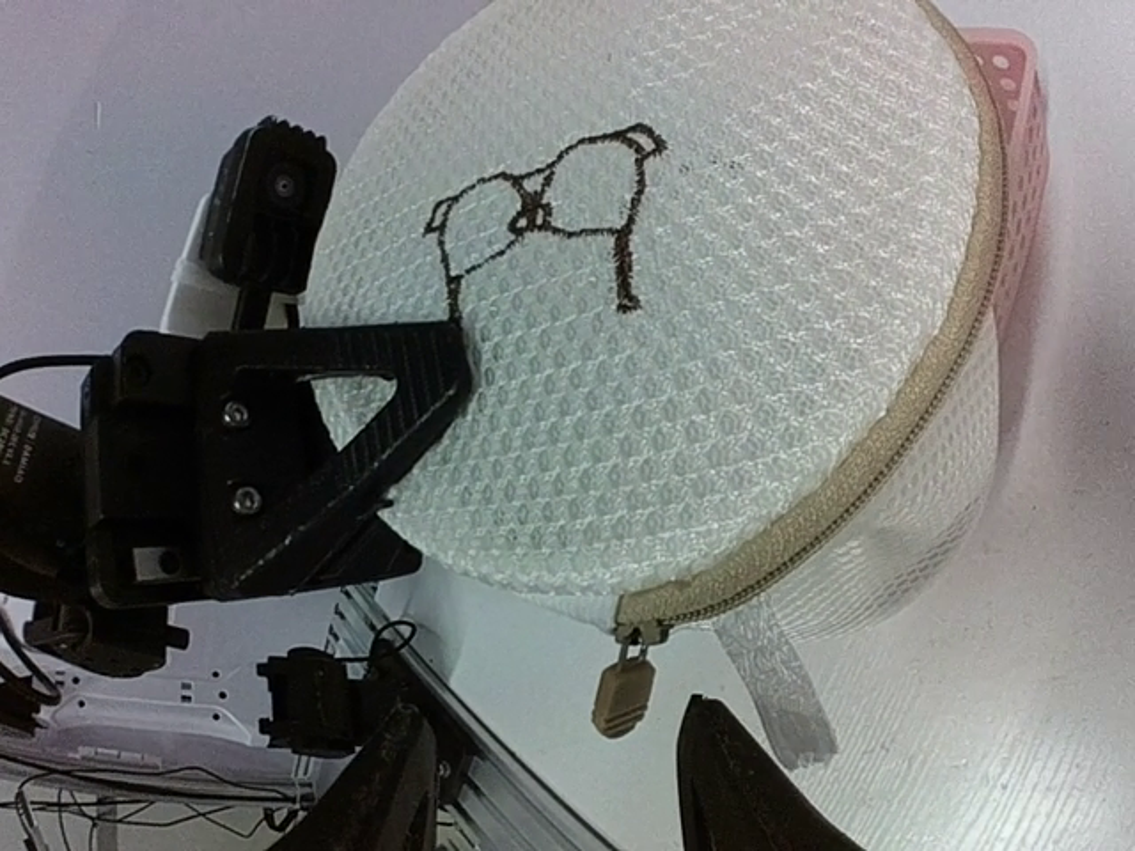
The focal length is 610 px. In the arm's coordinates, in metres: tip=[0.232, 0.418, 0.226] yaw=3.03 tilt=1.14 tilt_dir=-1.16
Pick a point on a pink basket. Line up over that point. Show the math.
Pink basket: pixel (1006, 54)
Where the gripper would land: (926, 675)
Error right in the image ≈ 0.151 m
Error up in the image ≈ 0.245 m
Image right, in the arm's axes = (cos(yaw), sin(yaw)) = (cos(3.03), sin(3.03)) = (-0.994, 0.111)
Image up, in the arm's axes = (-sin(yaw), cos(yaw)) = (-0.111, -0.994)
Move = error right · image right + error up · image up = 0.151 · (-0.994, 0.111) + 0.245 · (-0.111, -0.994) = (-0.177, -0.227) m
Target = tip + move = (0.232, 0.418) + (-0.177, -0.227) = (0.055, 0.191) m
Distance to move = √((-0.177)² + (-0.227)²) = 0.288 m
Lined up already (within 0.02 m)? 0.288 ≥ 0.02, so no
